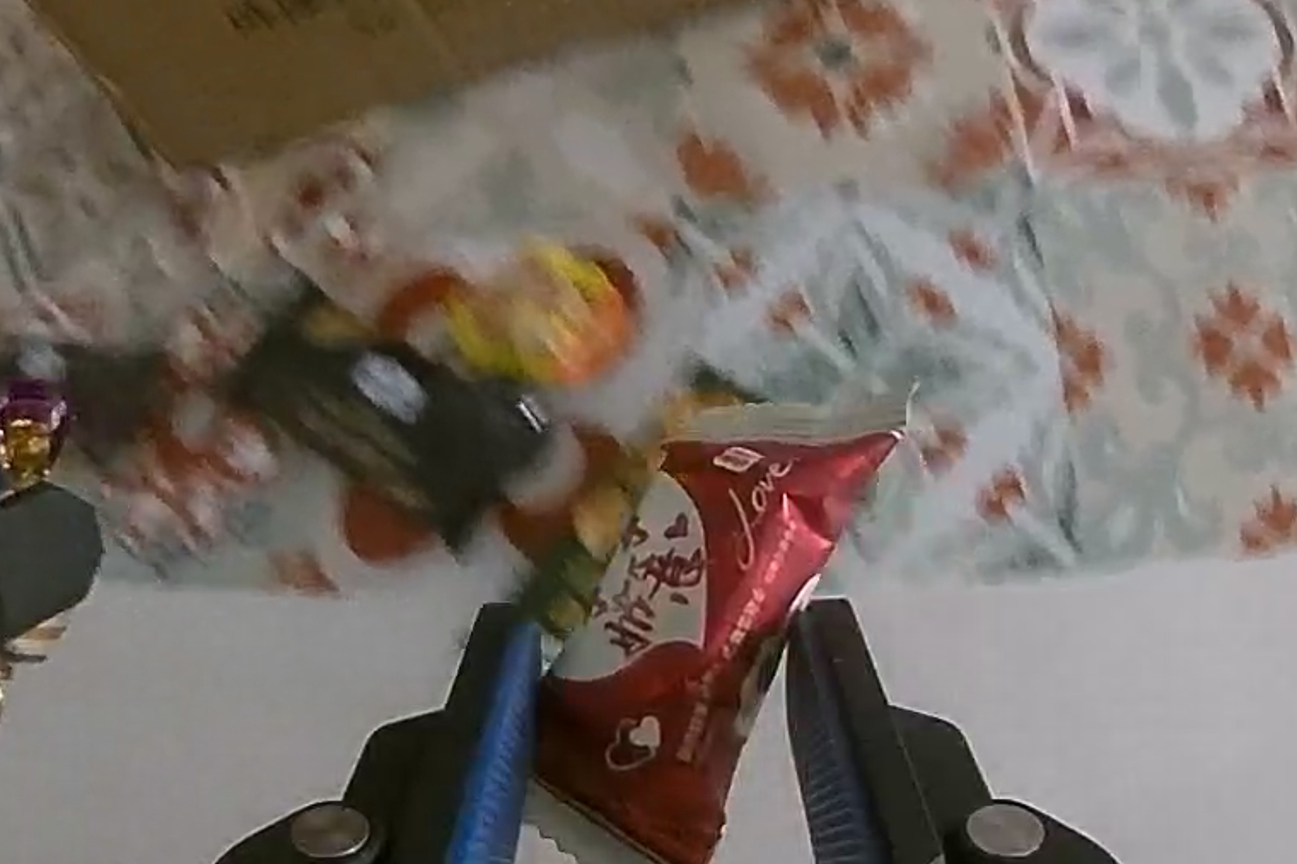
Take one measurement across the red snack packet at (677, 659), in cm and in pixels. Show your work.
Real size: about 4.8 cm
Opposite edges: (602, 825), (780, 433)
Size in the image = sqrt((780 - 602)^2 + (825 - 433)^2) = 431 px
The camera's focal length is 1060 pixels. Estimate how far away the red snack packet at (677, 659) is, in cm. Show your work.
Distance = focal length * real size / size in the image = 1060 * 4.8 / 431 = 11.8 cm
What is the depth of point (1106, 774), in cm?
18.5
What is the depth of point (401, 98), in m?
0.31
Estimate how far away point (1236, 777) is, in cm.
17.6
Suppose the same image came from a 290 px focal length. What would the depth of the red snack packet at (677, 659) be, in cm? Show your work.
Distance = focal length * real size / size in the image = 290 * 4.8 / 431 = 3.2 cm
